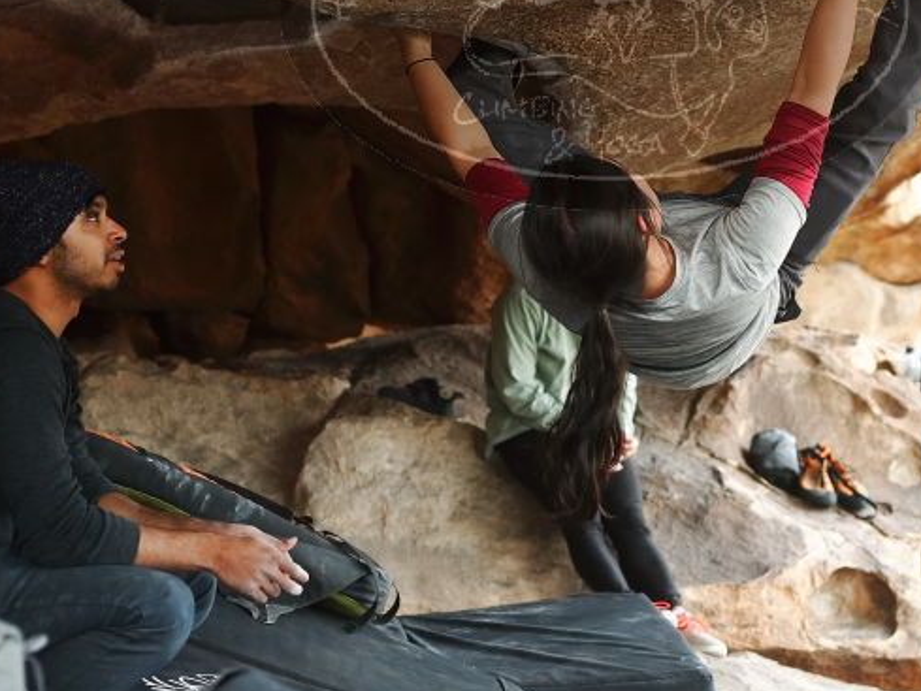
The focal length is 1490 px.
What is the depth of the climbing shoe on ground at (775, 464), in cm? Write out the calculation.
Opposite edges: (778, 428), (778, 488)
Real size ≈ 20.5 cm
Apparent size = 488 - 428 = 60 px
Depth = focal length · real size / apparent size = 1490 · 20.5 / 60 = 509.1 cm
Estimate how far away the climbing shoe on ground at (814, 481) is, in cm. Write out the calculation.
Opposite edges: (809, 446), (820, 508)
Real size ≈ 21.0 cm
Apparent size = √((820 - 809)² + (508 - 446)²) = 63 px
Depth = focal length · real size / apparent size = 1490 · 21.0 / 63 = 496.7 cm
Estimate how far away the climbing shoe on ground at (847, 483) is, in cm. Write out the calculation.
Opposite edges: (818, 448), (875, 516)
Real size ≈ 29.6 cm
Apparent size = √((875 - 818)² + (516 - 448)²) = 89 px
Depth = focal length · real size / apparent size = 1490 · 29.6 / 89 = 495.6 cm
